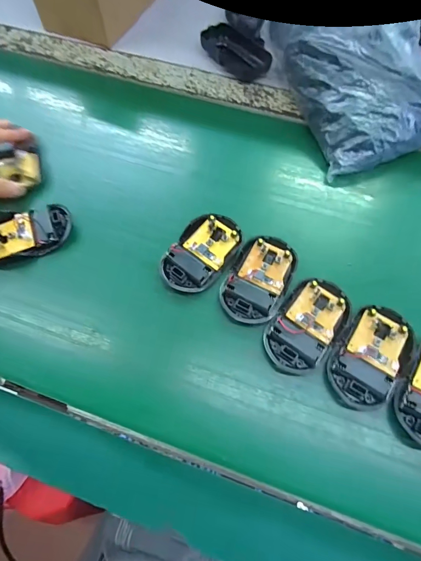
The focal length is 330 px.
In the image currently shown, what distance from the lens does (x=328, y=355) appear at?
0.996ft

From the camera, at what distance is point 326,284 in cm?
32.4

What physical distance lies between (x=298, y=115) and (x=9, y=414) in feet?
1.513

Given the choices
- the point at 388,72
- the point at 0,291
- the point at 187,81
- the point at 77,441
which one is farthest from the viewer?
the point at 187,81

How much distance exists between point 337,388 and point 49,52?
0.588 m

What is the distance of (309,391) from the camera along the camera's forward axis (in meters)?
0.294

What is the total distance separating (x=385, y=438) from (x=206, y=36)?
536 mm

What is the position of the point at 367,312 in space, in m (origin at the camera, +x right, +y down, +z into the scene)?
(0.148, 0.030, 0.316)

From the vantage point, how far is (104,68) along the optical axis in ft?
1.548

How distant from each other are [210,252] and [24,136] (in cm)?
26.8

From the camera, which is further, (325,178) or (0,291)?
(325,178)

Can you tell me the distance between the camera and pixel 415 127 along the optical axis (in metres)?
0.368

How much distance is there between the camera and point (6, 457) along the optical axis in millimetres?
275

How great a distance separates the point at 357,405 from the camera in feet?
0.924

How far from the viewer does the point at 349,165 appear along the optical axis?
38.0 centimetres

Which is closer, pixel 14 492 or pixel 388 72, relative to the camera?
pixel 388 72

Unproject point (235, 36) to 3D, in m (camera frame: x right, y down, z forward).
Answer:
(0.036, -0.346, 0.472)

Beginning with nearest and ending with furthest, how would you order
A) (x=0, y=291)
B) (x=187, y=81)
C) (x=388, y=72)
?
1. (x=0, y=291)
2. (x=388, y=72)
3. (x=187, y=81)

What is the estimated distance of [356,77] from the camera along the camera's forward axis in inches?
14.32

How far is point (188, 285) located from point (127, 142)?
0.217 meters

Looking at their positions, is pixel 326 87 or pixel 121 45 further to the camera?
pixel 121 45

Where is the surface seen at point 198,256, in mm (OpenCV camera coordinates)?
(-12, -24, 338)

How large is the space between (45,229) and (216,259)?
0.600ft
